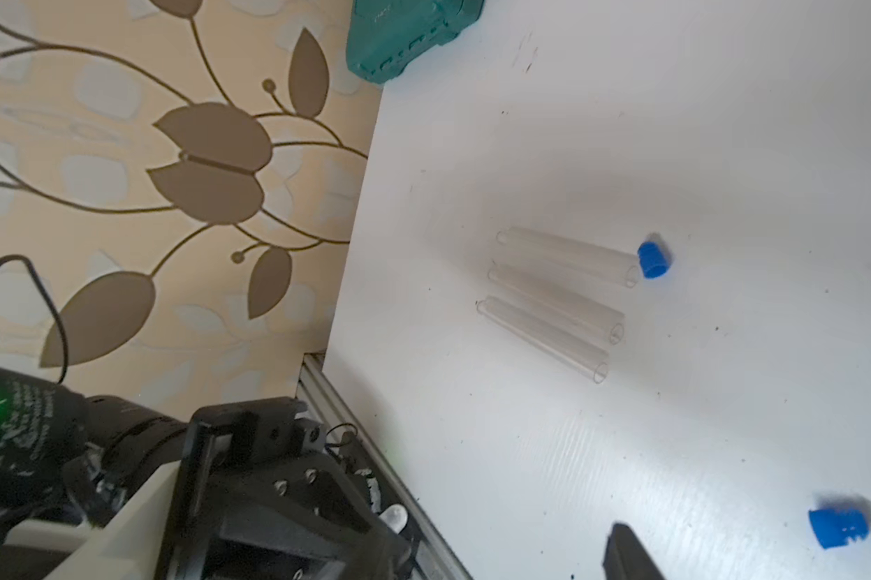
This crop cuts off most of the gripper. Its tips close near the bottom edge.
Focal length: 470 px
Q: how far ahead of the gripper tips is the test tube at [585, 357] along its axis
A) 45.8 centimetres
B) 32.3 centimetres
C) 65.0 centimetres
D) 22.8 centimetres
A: D
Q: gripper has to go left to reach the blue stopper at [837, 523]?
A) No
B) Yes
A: A
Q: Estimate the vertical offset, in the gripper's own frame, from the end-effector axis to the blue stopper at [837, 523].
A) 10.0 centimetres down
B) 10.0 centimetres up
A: A
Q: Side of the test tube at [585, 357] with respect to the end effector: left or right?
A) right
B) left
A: A
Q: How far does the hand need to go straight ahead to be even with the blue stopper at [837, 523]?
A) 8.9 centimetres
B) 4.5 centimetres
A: A
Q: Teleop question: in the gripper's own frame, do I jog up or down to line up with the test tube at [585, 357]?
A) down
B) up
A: A
